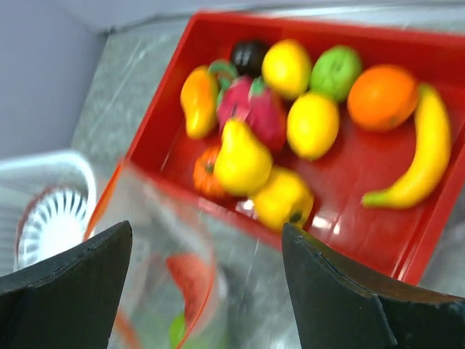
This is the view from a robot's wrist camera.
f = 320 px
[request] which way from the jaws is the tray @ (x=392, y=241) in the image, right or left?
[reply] right
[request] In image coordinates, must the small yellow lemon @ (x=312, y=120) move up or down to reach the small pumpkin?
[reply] down
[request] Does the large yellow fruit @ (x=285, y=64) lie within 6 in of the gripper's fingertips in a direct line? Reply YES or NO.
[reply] NO
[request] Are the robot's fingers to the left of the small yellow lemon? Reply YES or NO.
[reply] YES
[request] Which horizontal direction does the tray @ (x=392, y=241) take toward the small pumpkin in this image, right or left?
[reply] left
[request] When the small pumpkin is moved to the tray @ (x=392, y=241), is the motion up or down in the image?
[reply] down
